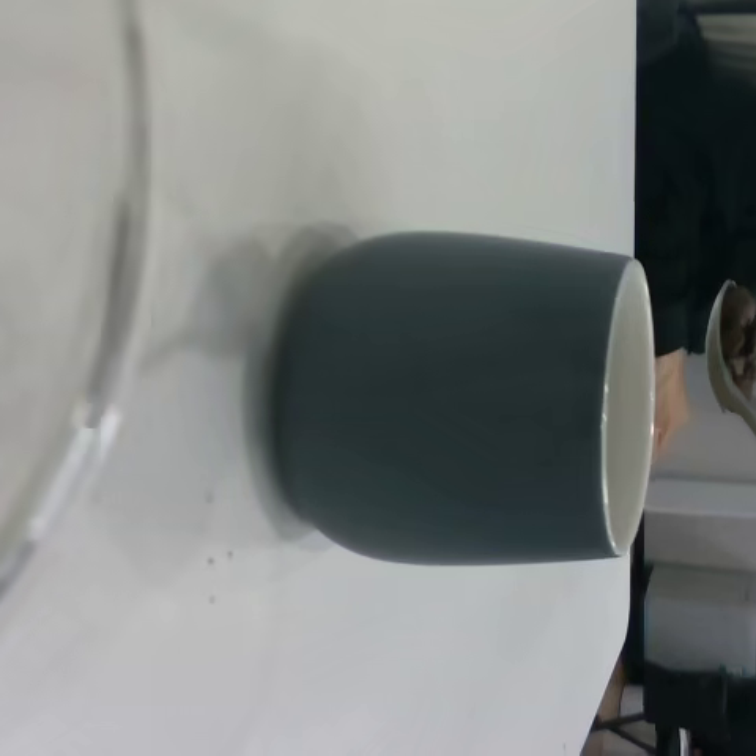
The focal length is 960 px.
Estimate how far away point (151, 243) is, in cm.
20.3
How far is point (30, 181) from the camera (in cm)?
17.2
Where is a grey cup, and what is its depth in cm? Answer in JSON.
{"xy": [457, 394], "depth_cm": 22.8}
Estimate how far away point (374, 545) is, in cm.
25.1
